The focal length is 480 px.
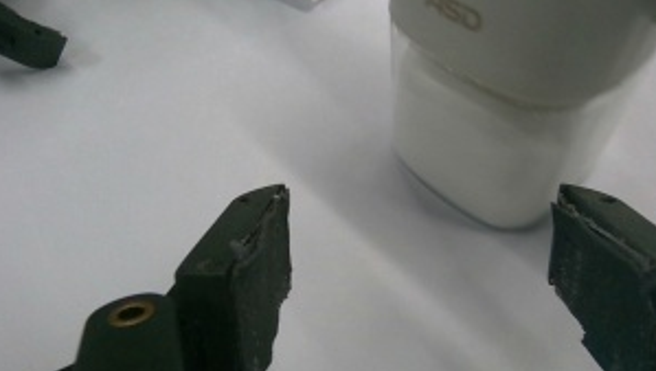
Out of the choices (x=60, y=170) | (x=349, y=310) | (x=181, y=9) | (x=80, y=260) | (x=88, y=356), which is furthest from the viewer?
(x=181, y=9)

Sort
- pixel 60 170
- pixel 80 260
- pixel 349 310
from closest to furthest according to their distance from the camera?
pixel 349 310, pixel 80 260, pixel 60 170

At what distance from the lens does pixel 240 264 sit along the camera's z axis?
7.4cm

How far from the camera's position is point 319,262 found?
0.173m

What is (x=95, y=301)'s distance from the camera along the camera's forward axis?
6.98 inches

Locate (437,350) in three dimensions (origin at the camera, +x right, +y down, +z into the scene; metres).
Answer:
(0.036, 0.053, 0.150)

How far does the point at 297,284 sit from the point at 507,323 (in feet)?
0.239

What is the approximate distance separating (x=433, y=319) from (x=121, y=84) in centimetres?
18.6

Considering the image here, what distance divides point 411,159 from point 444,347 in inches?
2.77

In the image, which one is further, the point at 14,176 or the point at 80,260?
the point at 14,176

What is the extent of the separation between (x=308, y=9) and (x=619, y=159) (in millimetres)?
173

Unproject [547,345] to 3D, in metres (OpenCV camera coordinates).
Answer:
(0.070, 0.051, 0.145)

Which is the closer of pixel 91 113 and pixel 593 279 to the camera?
pixel 593 279

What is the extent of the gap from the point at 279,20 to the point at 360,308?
0.543 feet

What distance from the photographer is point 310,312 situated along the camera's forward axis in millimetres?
163

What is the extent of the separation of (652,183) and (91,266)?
8.50 inches

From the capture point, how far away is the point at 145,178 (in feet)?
0.680

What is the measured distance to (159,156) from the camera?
21.4cm

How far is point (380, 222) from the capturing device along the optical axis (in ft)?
0.587

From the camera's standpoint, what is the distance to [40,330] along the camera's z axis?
0.570 ft

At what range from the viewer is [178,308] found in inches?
2.83

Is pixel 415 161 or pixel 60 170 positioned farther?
pixel 60 170

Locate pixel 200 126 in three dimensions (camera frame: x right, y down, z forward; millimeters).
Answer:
(-56, -26, 221)
